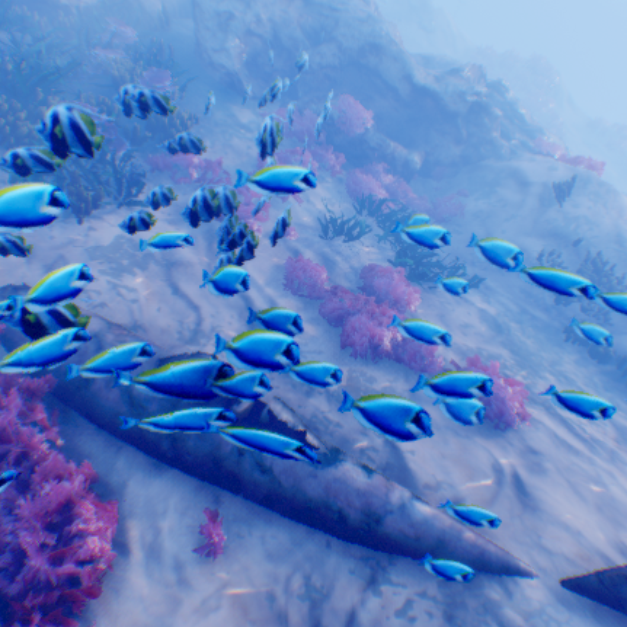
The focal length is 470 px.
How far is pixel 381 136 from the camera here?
14702 millimetres

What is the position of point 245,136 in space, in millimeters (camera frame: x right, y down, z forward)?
(-1974, -5243, 13352)

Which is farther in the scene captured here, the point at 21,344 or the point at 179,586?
the point at 21,344

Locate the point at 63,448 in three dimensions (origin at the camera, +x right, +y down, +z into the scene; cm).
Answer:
(-317, 169, 648)

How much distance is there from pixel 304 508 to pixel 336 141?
11675 millimetres

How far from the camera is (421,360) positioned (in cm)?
892

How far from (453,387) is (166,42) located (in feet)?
52.0

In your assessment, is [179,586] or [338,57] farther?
[338,57]

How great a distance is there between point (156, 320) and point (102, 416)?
6.94 ft

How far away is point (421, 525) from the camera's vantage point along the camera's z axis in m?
5.90

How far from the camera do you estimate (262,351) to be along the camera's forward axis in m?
3.28

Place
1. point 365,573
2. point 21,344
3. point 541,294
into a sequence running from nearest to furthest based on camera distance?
point 365,573 → point 21,344 → point 541,294

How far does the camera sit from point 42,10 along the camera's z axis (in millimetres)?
13351

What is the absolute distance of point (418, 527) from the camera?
5899mm

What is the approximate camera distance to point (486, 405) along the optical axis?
863 centimetres

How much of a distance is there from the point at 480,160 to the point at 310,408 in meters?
12.9

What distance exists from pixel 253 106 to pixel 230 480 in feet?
39.1

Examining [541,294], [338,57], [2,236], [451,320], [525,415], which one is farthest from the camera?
[338,57]

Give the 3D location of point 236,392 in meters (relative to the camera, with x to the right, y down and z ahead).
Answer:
(-0.58, 0.59, 3.79)

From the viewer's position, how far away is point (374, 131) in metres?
14.6

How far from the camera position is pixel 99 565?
5.48 meters

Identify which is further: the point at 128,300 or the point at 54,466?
the point at 128,300

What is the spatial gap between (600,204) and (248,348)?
1478cm
